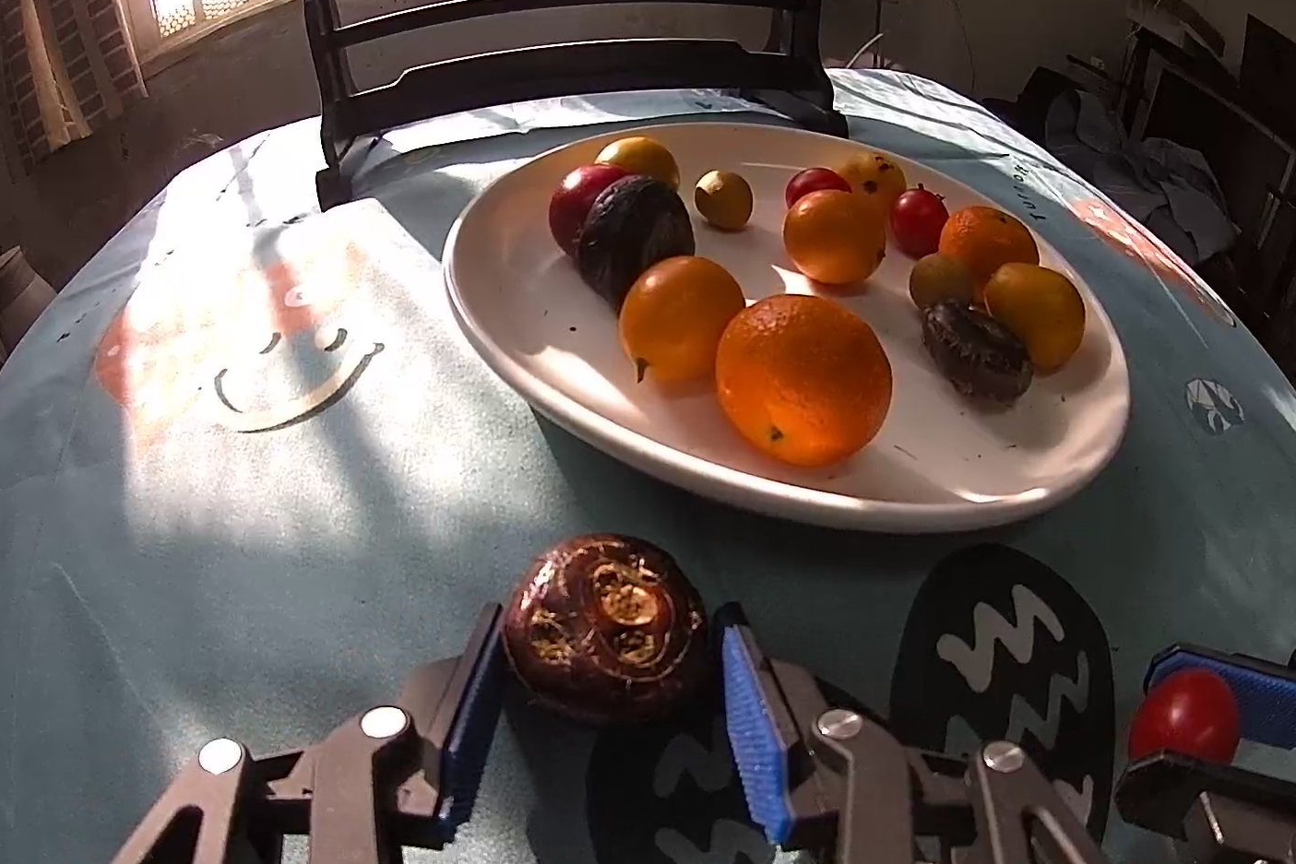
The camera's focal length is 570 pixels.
(1) In the picture, if the red tomato at (920, 213) slid a little to the left, would the sideways gap between the red tomato at (920, 213) and the dark wrinkled fruit at (607, 621) widen?
Solution: No
(2) Looking from the camera, where would a wedge on the red tomato at (920, 213) stop it from drifting sideways into the dark wrinkled fruit at (607, 621), left or right?
Solution: Left
(3) In a camera coordinate system whose z axis points into the scene, would the red tomato at (920, 213) sit at a higher z than the dark wrinkled fruit at (607, 621)?
Solution: Yes
